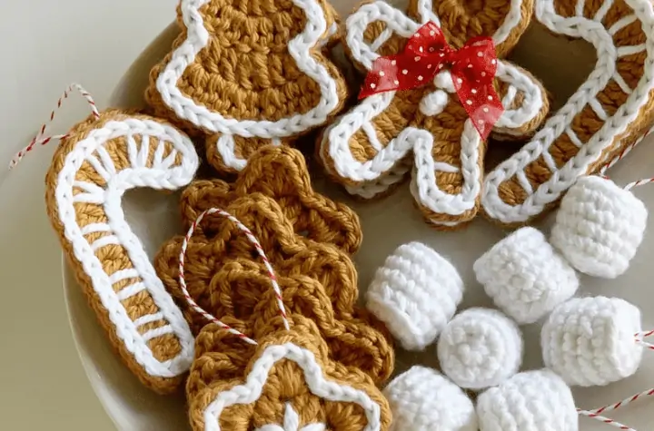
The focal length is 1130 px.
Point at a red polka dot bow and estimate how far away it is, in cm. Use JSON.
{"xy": [433, 62], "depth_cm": 35.9}
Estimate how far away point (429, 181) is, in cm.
35.6
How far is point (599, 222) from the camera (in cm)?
34.2
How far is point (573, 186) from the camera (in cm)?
35.0
